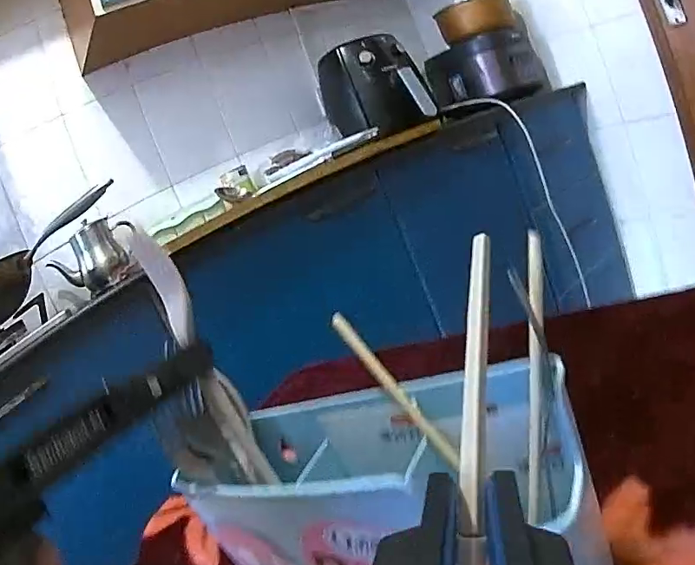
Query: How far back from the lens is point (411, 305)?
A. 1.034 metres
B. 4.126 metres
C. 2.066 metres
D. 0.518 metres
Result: A
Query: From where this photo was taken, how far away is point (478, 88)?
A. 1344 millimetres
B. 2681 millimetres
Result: A
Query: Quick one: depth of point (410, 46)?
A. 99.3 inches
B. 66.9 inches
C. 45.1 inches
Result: B
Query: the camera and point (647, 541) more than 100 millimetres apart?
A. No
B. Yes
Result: B
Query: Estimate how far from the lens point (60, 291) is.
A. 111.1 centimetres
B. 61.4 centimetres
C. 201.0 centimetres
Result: A
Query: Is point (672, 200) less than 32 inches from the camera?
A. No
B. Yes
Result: A
